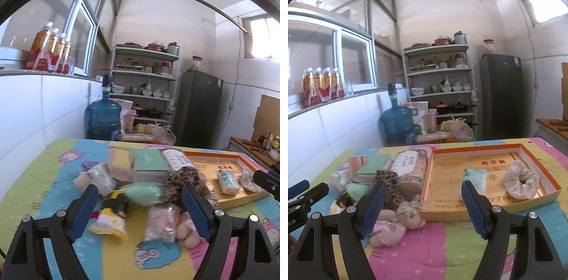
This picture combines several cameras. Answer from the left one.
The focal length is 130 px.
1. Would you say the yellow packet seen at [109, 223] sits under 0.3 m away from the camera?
yep
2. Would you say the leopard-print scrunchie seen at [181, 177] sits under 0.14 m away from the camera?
nope
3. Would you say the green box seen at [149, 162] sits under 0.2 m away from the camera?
nope
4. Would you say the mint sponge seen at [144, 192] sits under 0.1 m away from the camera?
nope
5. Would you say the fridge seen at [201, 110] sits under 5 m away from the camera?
yep
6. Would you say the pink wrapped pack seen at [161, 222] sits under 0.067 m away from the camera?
nope
